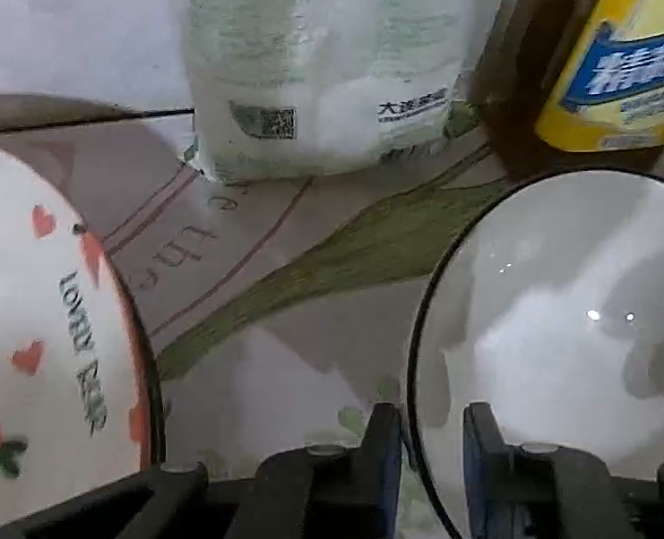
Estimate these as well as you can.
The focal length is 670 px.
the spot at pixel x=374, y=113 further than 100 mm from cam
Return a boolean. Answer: true
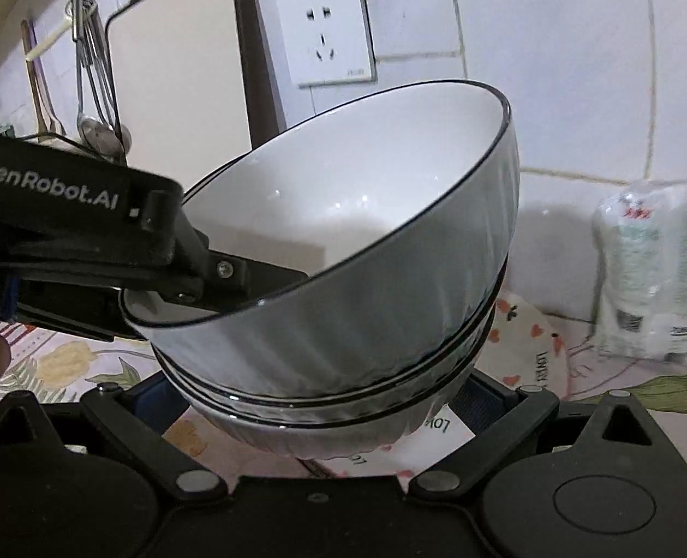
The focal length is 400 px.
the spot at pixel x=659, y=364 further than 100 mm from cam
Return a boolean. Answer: true
